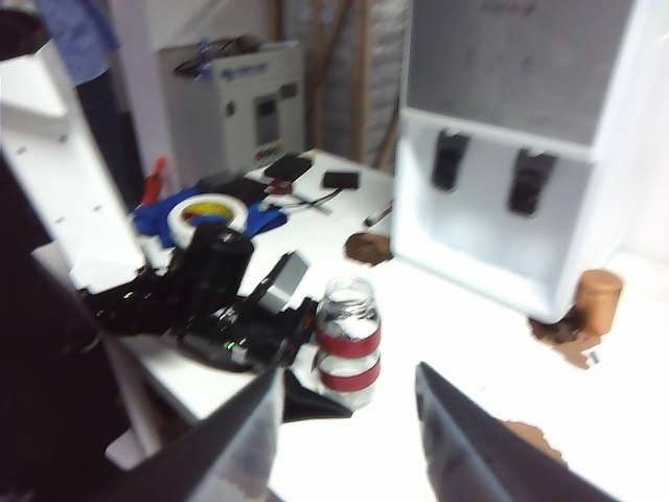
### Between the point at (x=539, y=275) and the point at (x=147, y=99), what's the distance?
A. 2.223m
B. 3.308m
A.

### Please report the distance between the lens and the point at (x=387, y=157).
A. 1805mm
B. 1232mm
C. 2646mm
C.

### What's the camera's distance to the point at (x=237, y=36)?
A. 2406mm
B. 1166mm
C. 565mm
A.

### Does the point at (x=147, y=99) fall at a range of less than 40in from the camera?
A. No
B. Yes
A.

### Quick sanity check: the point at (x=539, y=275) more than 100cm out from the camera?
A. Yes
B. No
B.

